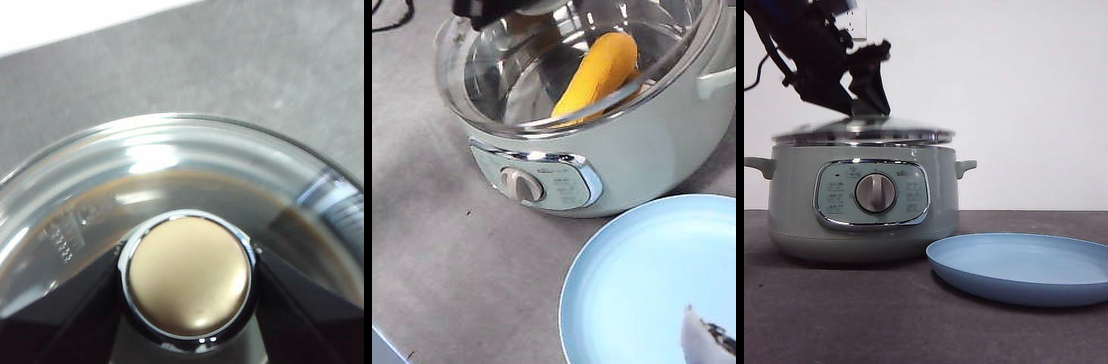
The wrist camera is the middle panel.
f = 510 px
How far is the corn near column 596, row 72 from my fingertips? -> 370 millimeters.
